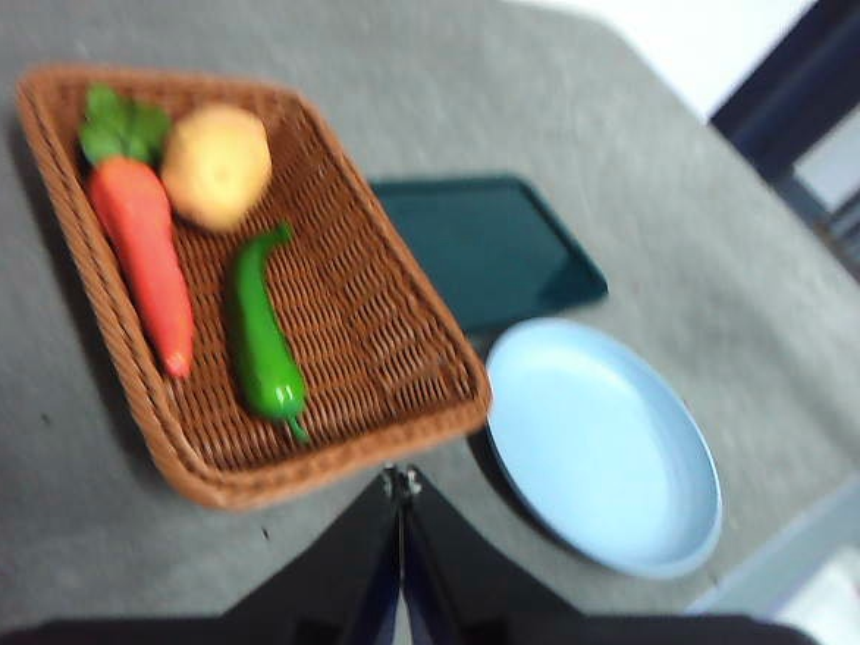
The separation between the fingertips and the pepper measures 250 millimetres.
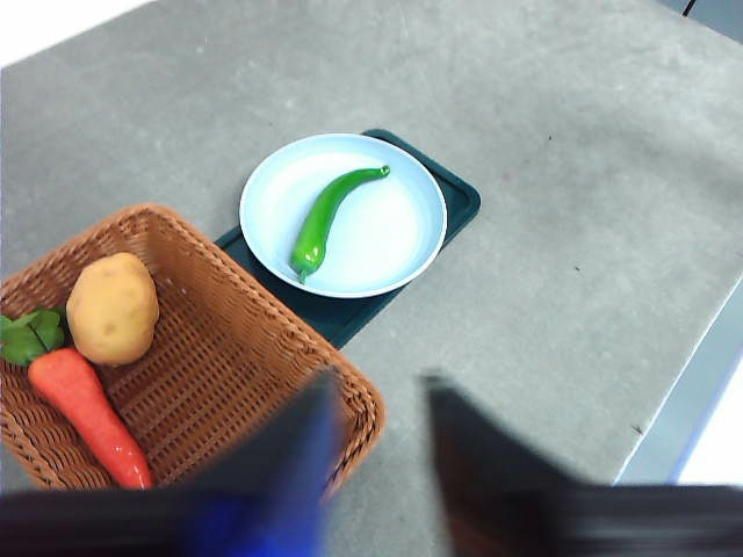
The separation between the fingertips and the tan potato measures 331 millimetres.
